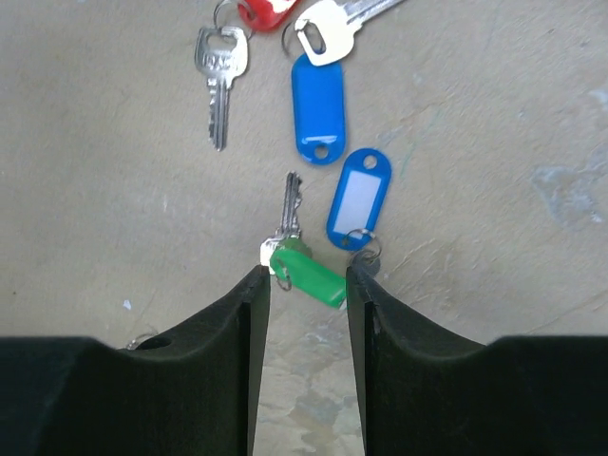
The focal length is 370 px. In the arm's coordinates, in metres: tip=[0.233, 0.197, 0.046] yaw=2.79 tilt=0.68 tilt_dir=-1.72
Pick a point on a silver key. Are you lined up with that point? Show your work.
Silver key: pixel (222, 66)
Spot straight below the gripper: (319, 248)
Gap right in the image ≈ -0.044 m
Gap up in the image ≈ 0.085 m
Image right, in the arm's axes = (cos(yaw), sin(yaw)) = (cos(2.79), sin(2.79)) = (-0.939, 0.344)
Image up, in the arm's axes = (-sin(yaw), cos(yaw)) = (-0.344, -0.939)
Move = gap right × image right + gap up × image up = -0.044 × (-0.939, 0.344) + 0.085 × (-0.344, -0.939) = (0.012, -0.095) m
Goal = tip + move = (0.233, 0.197) + (0.012, -0.095) = (0.245, 0.102) m
Length of the move = √(0.012² + (-0.095)²) = 0.096 m
Lined up (within 0.02 m)? 0.096 ≥ 0.02, so no
